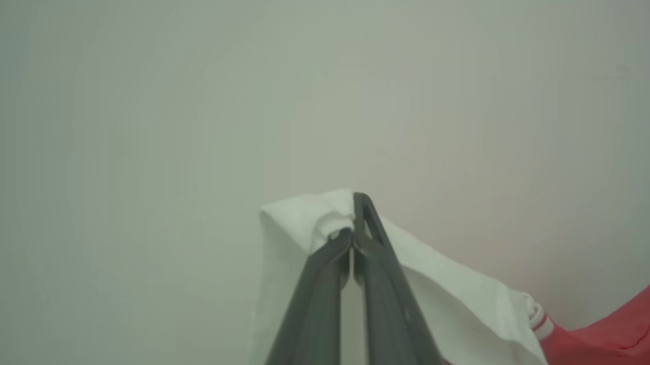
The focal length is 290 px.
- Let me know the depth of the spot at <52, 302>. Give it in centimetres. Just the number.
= 23.5
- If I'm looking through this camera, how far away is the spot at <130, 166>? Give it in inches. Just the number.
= 10.1
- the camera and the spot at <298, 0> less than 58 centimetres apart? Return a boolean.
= True
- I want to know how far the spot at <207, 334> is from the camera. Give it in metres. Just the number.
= 0.266
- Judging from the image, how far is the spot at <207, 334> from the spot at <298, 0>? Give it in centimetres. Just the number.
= 33.2
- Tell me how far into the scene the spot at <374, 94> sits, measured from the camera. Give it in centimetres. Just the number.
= 29.2
